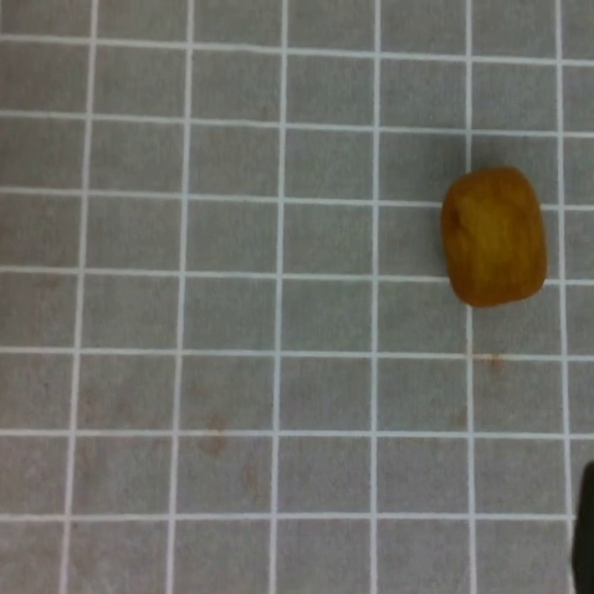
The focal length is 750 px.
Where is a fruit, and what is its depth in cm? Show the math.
Pixel: (492, 237)
Opposite edges: (484, 169), (503, 303)
Span in pixels = sqrt((503 - 484)^2 + (303 - 169)^2) = 135 px
Real span: about 6.7 cm
Distance from the camera = focal length * real span / span in pixels = 750 * 6.7 / 135 = 37.2 cm
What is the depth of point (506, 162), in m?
0.418
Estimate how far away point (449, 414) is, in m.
0.395
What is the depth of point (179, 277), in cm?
38.4
